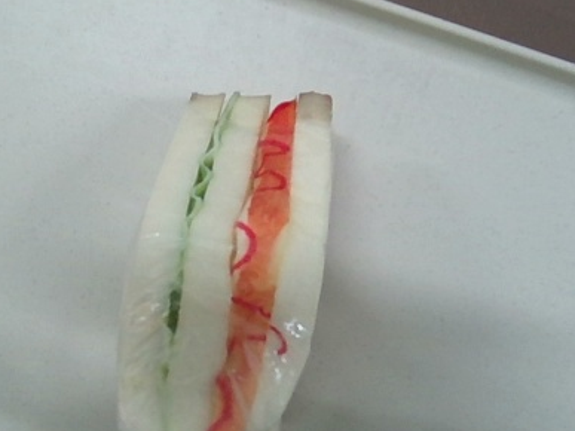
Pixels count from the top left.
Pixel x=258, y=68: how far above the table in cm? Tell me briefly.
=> Measured up from the table, pixel x=258, y=68 is at 0.0 cm.
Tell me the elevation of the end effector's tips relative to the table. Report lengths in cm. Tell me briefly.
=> The fingertips are 7.4 cm off the table.
